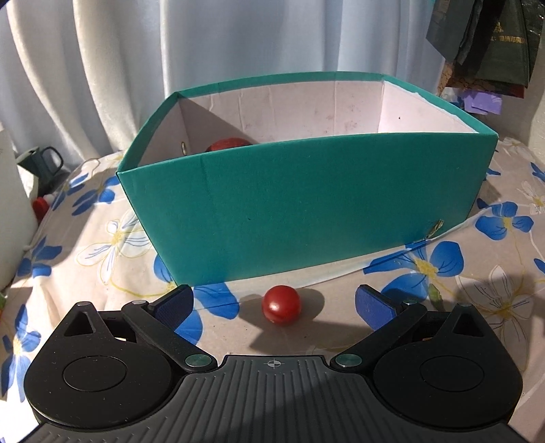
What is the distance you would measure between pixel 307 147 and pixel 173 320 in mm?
108

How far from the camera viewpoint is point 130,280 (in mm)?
199

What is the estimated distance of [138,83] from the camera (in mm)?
344

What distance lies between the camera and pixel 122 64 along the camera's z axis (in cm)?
30.6

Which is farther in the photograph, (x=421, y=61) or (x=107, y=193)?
(x=421, y=61)

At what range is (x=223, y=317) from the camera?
0.568 ft

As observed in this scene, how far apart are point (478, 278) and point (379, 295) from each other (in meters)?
0.146

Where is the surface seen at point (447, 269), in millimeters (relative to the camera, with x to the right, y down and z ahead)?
(152, 39, 182)

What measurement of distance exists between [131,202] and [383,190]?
15.6 centimetres

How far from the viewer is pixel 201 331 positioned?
0.541 ft

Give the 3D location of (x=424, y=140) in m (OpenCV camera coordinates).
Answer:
(0.095, -0.052, 0.132)

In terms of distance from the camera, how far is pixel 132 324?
0.257ft

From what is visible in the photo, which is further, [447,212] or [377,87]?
[377,87]

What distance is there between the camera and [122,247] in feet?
0.751

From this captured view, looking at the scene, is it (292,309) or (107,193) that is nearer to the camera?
(292,309)

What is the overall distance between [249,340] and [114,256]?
0.537 ft

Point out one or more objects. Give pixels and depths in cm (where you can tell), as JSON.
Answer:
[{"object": "green cardboard box", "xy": [307, 191], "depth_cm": 14.5}, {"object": "dark green mug", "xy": [48, 162]}, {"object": "red fruit", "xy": [228, 144]}, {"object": "small red tomato", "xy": [281, 304], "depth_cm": 15.7}]

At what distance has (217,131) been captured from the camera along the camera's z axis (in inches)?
12.25
